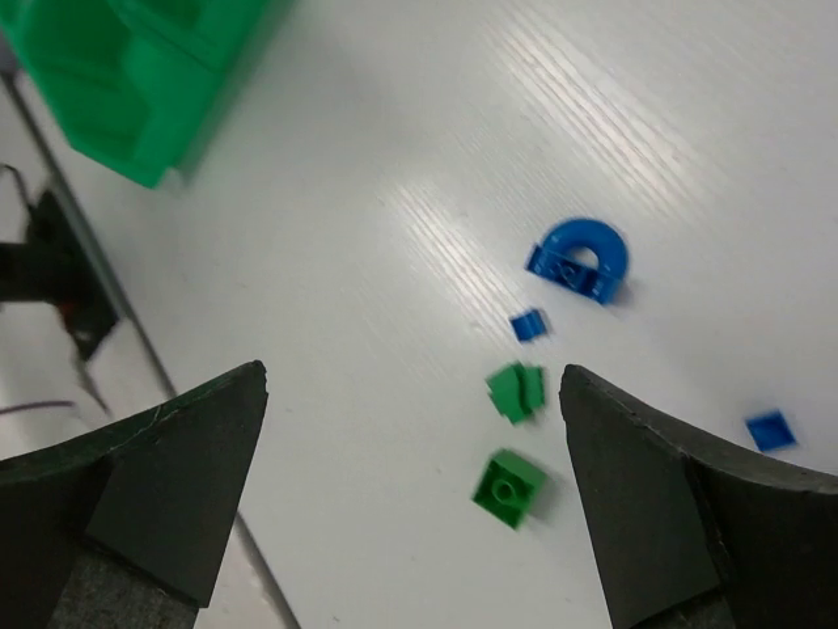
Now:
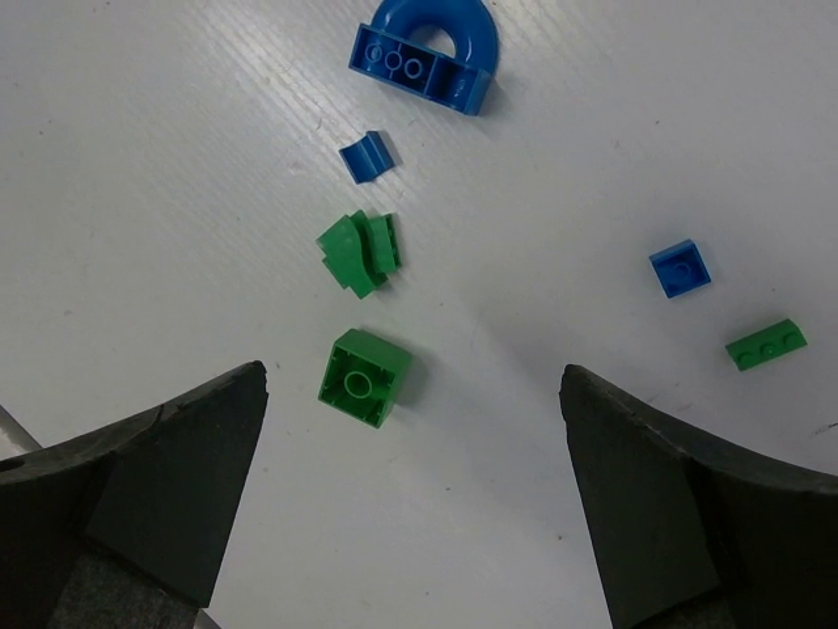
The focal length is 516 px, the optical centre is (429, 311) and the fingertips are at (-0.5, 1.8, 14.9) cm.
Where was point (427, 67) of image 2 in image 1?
[577, 273]
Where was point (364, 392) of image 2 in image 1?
[508, 498]
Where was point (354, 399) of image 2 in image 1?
[499, 503]
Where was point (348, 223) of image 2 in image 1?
[510, 369]
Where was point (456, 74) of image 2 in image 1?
[596, 278]
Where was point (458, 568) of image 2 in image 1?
out of view
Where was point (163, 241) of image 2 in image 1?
[369, 367]
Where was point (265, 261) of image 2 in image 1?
[443, 390]
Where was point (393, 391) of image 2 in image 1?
[531, 502]
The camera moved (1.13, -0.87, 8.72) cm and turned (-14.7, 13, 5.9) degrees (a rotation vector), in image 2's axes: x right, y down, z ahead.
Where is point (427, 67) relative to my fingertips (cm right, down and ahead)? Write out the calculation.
Same point in image 1: (577, 273)
Lens distortion: small
Without the rotation = (577, 273) rotated by (14.7, -13, -5.9) degrees = (449, 128)
Parallax in y = 128 - 67 = 61 px
Pixels from centre = 128 - 311 = -183 px
Depth = (focal length * move down - pixels from centre * move ahead) / parallax = (516 * (-0.87) - (-183) * 8.72) / 61 = (-448.92 - (-1595.76)) / 61 = 1146.84 / 61 = 18.8 cm
Right of the camera = (x - centre x) * depth / focal length = (427 - 429) * 18.8 / 516 = -0.1 cm
Down from the camera = (y - centre y) * depth / focal length = (67 - 311) * 18.8 / 516 = -8.9 cm
From the fingertips = (right, down, depth) - fingertips = (-0.1, -8.9, 18.8) - (-0.5, 1.8, 14.9) = (0.4, -10.7, 3.9) cm
If I closed now, would that point be between the fingertips? no
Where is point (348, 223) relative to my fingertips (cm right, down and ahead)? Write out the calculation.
Same point in image 1: (510, 369)
Lens distortion: small
Without the rotation = (510, 369) rotated by (14.7, -13, -5.9) degrees = (391, 233)
Parallax in x = 391 - 348 = 43 px
Pixels from centre = 391 - 429 = -38 px
Depth = (focal length * move right - pixels from centre * move ahead) / parallax = (516 * 1.13 - (-38) * 8.72) / 43 = (583.08 - (-331.36)) / 43 = 914.44 / 43 = 21.3 cm
Right of the camera = (x - centre x) * depth / focal length = (348 - 429) * 21.3 / 516 = -3.3 cm
Down from the camera = (y - centre y) * depth / focal length = (223 - 311) * 21.3 / 516 = -3.6 cm
From the fingertips = (right, down, depth) - fingertips = (-3.3, -3.6, 21.3) - (-0.5, 1.8, 14.9) = (-2.8, -5.4, 6.4) cm
If I closed now, would that point be between the fingertips? no
